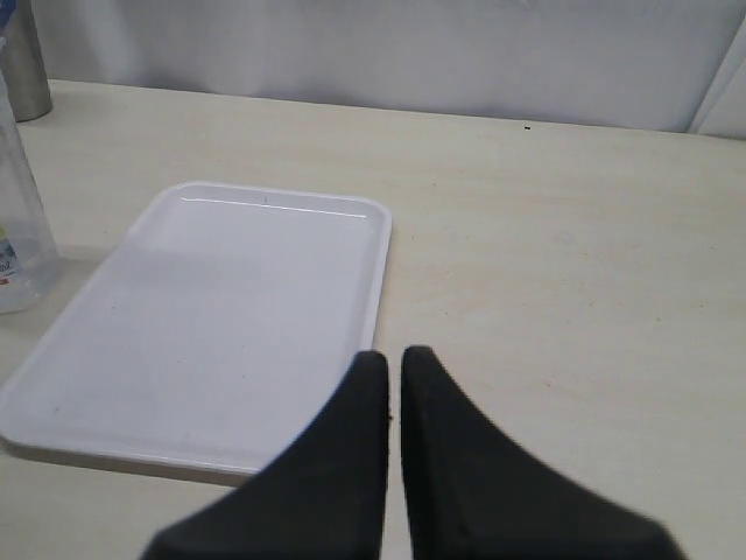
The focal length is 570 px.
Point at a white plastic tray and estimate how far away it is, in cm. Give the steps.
Pixel: (211, 337)
Edge pixels: (68, 306), (370, 345)
Size in pixels = sqrt((370 - 68)^2 + (345 - 306)^2) = 305 px
Real size: about 20.7 cm
Depth = focal length * real size / size in pixels = 570 * 20.7 / 305 = 38.7 cm
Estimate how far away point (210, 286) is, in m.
0.425
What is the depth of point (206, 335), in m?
0.386
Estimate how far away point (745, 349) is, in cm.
40.1
